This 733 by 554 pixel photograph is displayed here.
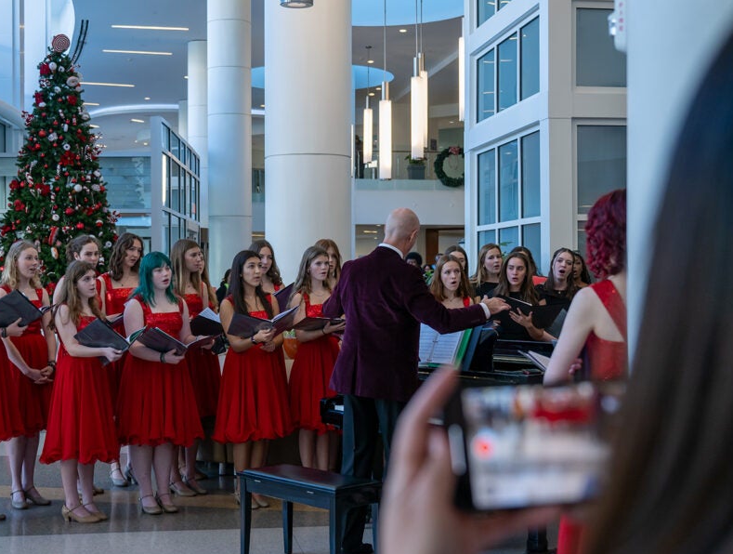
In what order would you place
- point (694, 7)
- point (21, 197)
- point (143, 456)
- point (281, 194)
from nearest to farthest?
point (694, 7) < point (143, 456) < point (281, 194) < point (21, 197)

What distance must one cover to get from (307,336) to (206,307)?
3.35 ft

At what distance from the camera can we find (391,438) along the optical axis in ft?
18.6

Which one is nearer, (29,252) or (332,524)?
(332,524)

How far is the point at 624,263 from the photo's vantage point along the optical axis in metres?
3.86

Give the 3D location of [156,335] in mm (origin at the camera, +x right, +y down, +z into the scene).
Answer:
(-1317, 365, 6546)

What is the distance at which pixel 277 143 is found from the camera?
9412 millimetres

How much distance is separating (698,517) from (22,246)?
699cm

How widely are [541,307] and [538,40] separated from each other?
3964 millimetres

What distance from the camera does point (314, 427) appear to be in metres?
7.16

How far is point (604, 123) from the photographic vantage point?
10112 mm

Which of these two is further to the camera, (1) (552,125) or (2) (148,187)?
(2) (148,187)

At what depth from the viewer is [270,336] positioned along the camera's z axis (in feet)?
22.5

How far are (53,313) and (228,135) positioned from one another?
11898mm

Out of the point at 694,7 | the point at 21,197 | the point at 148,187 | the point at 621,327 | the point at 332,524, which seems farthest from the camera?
the point at 148,187

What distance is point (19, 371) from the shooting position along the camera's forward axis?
6.88 metres

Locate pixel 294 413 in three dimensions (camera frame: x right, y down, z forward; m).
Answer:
(-0.50, 0.96, 7.28)

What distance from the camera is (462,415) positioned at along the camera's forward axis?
2.65ft

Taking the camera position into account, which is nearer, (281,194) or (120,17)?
(281,194)

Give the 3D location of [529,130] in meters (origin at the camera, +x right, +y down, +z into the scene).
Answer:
(1.67, -1.51, 10.61)

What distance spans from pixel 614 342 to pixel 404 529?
3.45 metres

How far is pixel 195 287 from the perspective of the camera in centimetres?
766

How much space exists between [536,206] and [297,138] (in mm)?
2636
